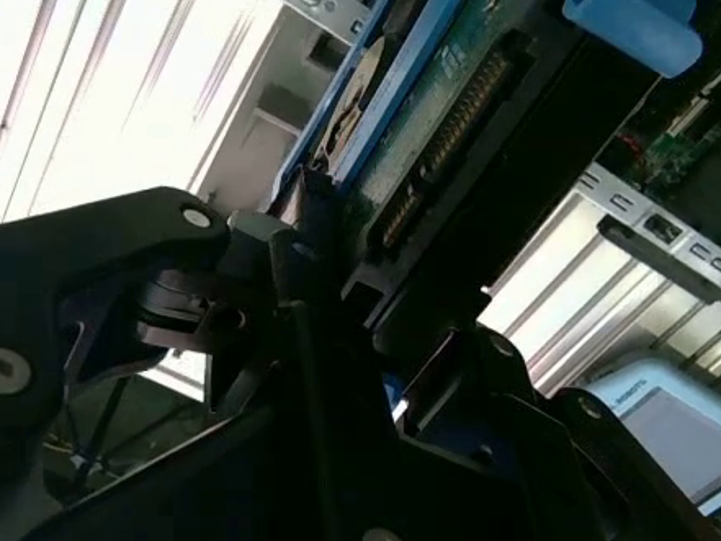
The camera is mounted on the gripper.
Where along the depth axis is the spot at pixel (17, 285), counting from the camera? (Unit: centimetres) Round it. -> That's 8 centimetres.
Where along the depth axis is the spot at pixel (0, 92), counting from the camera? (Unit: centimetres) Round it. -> That's 46 centimetres.
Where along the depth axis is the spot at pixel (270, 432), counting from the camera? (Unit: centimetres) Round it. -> That's 8 centimetres.
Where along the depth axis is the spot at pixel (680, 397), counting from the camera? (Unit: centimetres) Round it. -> That's 57 centimetres.
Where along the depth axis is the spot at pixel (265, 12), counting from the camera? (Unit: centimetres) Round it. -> That's 44 centimetres.
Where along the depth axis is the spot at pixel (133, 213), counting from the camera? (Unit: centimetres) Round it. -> That's 10 centimetres.
